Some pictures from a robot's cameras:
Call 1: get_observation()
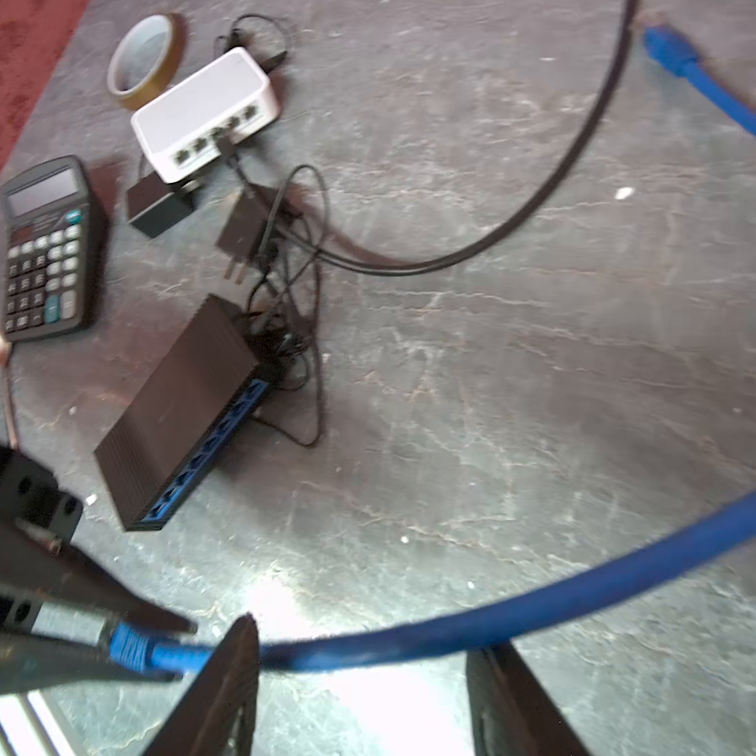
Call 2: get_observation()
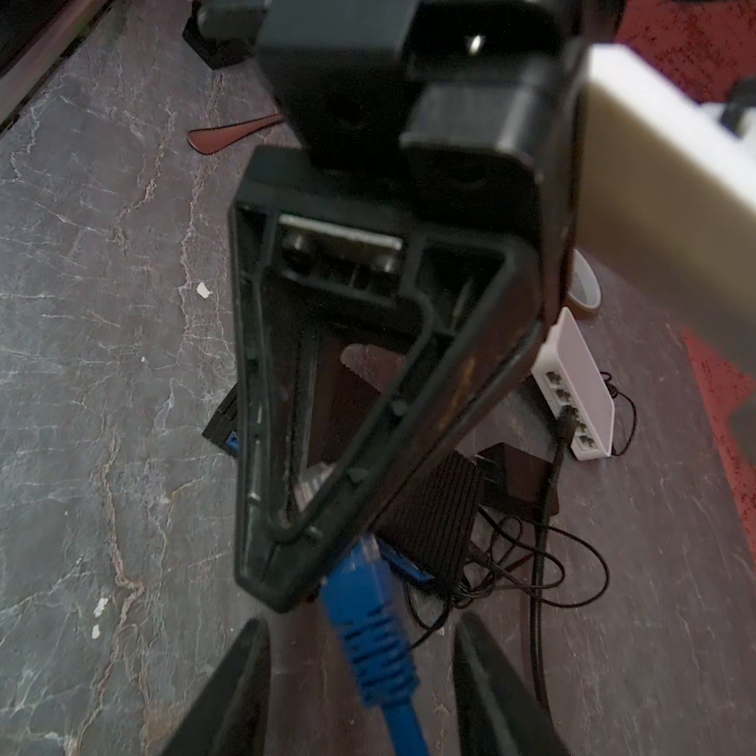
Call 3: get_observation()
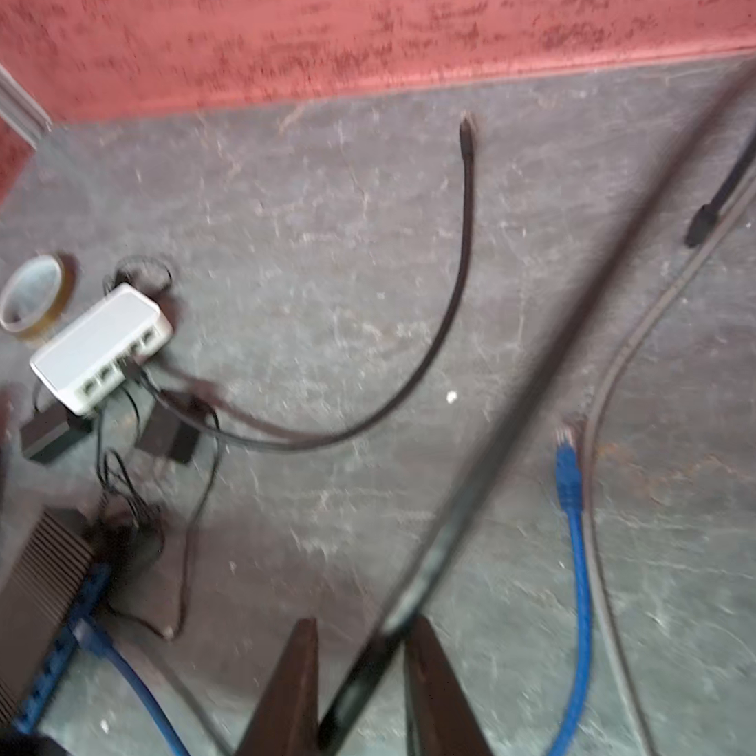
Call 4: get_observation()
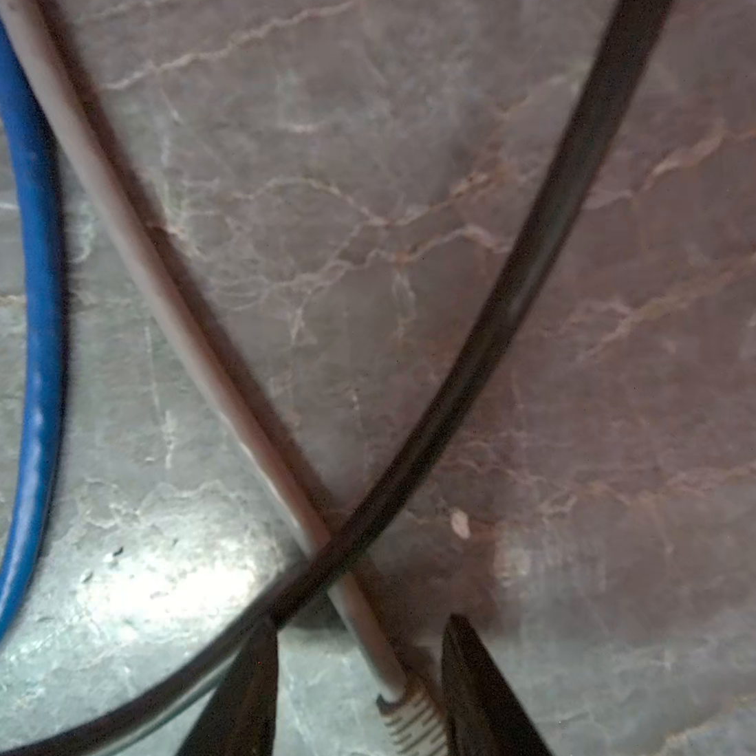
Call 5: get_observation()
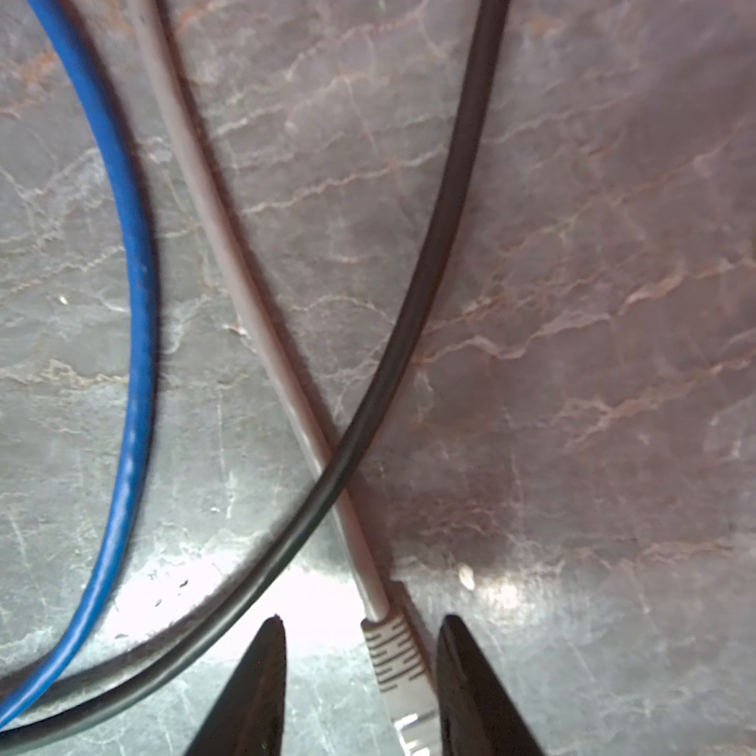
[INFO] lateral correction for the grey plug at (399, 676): 0.013 m right
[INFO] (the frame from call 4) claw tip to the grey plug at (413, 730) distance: 0.027 m
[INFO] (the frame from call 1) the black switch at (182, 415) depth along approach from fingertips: 0.191 m
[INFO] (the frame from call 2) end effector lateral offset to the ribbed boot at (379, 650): 0.006 m right
